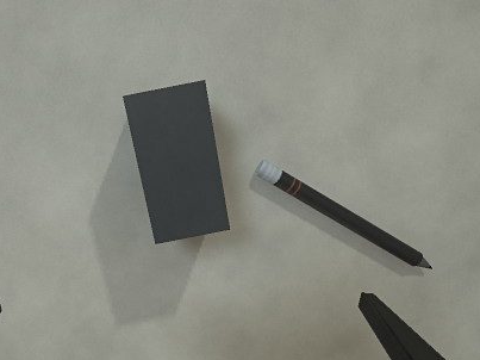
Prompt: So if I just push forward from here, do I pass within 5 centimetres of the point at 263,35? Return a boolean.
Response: false

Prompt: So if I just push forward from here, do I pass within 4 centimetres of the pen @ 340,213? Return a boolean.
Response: false

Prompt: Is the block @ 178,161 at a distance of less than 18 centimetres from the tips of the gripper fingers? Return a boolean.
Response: true

